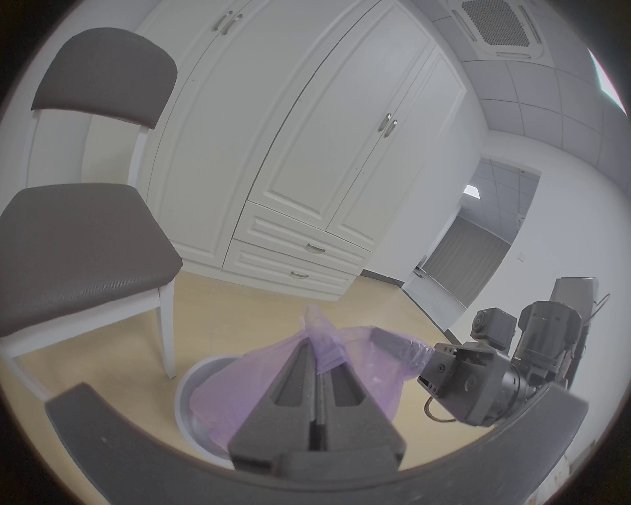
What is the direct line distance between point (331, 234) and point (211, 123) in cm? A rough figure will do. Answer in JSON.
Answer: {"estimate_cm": 71}
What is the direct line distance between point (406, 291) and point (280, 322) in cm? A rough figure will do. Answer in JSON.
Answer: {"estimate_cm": 236}
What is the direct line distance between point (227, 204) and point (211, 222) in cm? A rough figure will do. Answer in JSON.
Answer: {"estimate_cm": 11}
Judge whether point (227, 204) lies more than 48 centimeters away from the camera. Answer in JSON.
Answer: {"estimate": true}
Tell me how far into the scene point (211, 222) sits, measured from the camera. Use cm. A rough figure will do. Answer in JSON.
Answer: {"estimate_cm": 63}
